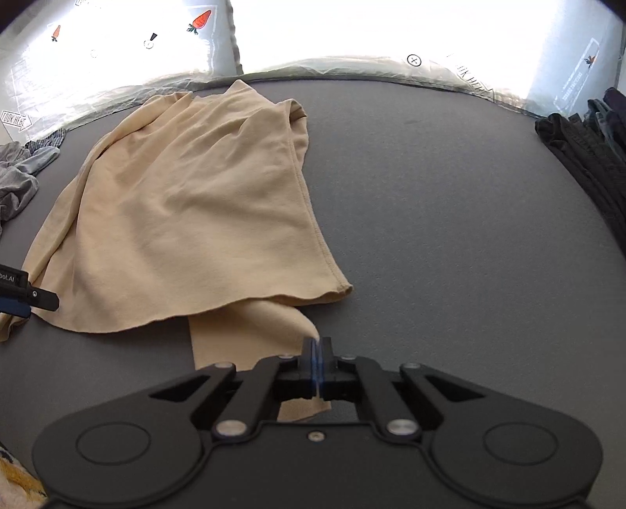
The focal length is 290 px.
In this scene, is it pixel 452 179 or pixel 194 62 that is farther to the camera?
pixel 194 62

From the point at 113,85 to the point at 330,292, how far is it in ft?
2.666

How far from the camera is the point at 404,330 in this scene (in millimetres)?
199

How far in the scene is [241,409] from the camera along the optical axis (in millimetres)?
63

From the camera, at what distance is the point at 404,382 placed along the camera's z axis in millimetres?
83

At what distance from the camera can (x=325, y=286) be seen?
8.20 inches

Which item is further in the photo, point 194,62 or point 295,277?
point 194,62

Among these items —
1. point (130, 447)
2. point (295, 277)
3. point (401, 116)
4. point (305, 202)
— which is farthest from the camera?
point (401, 116)

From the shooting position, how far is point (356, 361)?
3.91 inches

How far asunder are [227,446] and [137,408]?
0.086ft

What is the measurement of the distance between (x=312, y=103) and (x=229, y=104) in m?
0.133

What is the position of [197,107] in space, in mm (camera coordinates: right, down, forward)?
(-203, -272, 398)

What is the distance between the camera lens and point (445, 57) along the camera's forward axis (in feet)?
1.429

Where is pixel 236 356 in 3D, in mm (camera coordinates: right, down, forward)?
(-51, 51, 168)

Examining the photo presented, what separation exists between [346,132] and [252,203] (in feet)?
0.595

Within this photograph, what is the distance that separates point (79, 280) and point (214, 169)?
188mm

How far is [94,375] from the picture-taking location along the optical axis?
17.9 cm

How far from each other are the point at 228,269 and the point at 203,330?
0.166 ft

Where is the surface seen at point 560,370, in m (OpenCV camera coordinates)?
(0.195, 0.080, 0.167)

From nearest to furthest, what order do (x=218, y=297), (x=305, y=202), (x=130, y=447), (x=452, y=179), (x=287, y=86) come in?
(x=130, y=447) < (x=218, y=297) < (x=305, y=202) < (x=452, y=179) < (x=287, y=86)

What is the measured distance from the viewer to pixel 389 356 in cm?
18.9

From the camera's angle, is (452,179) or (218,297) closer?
(218,297)

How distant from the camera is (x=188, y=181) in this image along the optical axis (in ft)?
0.942
